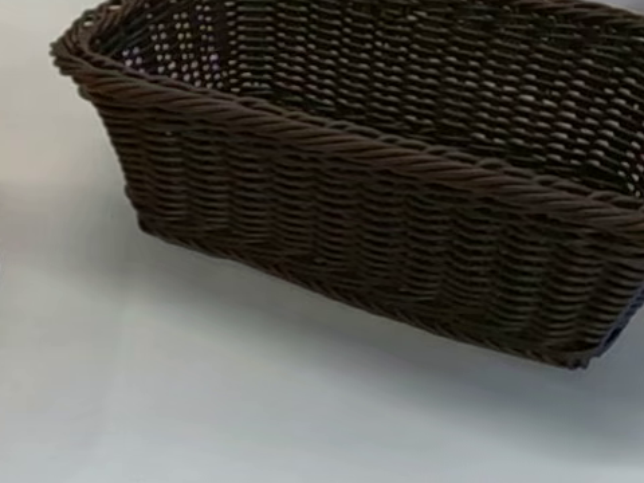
the point at column 608, row 128 minus the point at column 493, row 260 depth: 14.2 cm
the point at column 16, row 255 depth estimate: 43.6 cm
camera distance the point at column 620, row 46 minus the point at column 615, row 459: 12.1 cm
